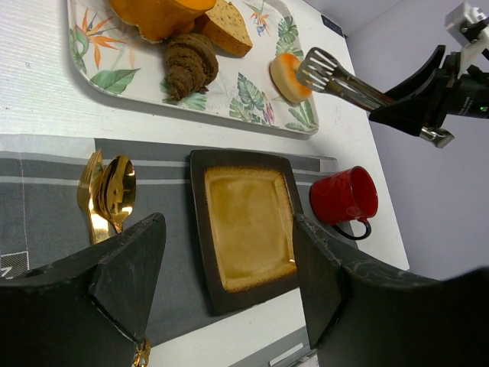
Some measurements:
Suppose a toy car drives from the cutlery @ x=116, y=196 straight to the photo's left side. Does it have to cross the middle of the photo?
(A) yes
(B) no

B

Would a student be correct in claiming the camera is closer to the cutlery than to the red cup?
(A) no
(B) yes

B

Would the red cup be in the half of this photo touching the neighbouring image if the neighbour went on the left?
(A) yes
(B) no

B

A tool is carried from the cutlery straight over to the red cup. Does it head right or left in the picture?
(A) right
(B) left

A

Using a depth slice that isolates whichever of the red cup and the cutlery is nearer, would the slice exclude the cutlery?
(A) yes
(B) no

B

